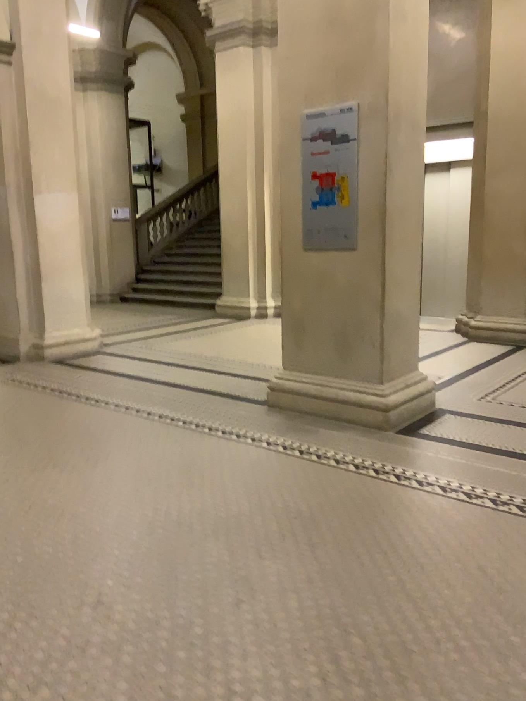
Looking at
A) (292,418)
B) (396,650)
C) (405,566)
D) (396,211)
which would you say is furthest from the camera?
(292,418)

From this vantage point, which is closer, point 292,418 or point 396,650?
point 396,650

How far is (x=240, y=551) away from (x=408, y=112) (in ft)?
9.64

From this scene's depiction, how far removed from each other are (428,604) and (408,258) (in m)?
2.46

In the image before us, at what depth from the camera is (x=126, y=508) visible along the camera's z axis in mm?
3021

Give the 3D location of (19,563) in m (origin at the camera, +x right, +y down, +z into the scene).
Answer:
(-1.00, 0.87, 2.55)

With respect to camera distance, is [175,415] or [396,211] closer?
[396,211]

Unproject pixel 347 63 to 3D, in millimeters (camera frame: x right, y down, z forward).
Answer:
(532, -1808, 3866)

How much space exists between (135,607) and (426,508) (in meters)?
1.43

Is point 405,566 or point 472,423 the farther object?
point 472,423

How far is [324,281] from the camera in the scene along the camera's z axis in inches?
167

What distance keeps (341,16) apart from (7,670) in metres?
3.83

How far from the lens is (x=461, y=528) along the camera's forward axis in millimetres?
2742

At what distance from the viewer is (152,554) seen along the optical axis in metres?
2.58

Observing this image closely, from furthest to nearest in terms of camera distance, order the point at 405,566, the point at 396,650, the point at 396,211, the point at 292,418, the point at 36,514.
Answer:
the point at 292,418, the point at 396,211, the point at 36,514, the point at 405,566, the point at 396,650

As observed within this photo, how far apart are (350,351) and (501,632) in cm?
236

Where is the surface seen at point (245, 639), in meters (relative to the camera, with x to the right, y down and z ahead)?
(-0.06, 0.94, 2.03)

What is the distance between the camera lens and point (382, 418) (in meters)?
4.15

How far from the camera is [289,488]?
3.23 m

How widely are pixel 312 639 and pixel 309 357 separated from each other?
2.56 m

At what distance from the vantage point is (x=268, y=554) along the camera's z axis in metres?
2.56

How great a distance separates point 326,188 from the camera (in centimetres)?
412

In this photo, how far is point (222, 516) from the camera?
2907 mm
